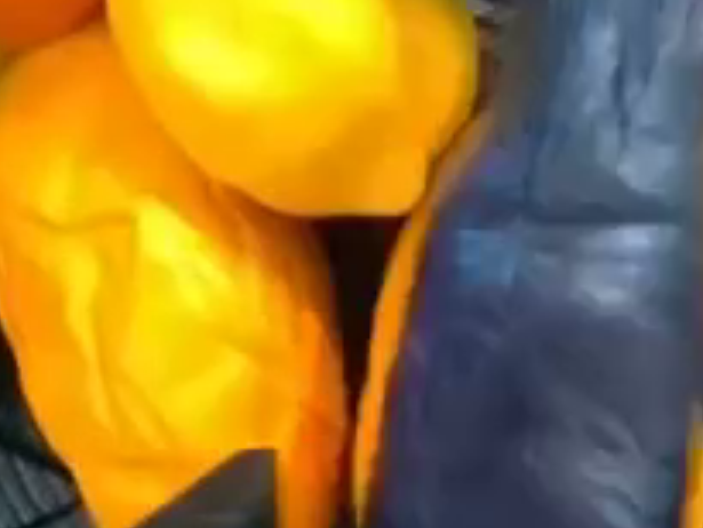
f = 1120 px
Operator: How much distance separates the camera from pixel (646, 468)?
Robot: About 9.7cm
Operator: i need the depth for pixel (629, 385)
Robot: About 9.8cm
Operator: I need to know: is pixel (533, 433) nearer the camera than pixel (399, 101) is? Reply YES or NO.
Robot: YES
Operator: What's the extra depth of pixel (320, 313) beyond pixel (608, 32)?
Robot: About 7.9cm
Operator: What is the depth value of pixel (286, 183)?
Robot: About 16.7cm
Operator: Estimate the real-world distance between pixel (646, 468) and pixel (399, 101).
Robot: About 7.9cm
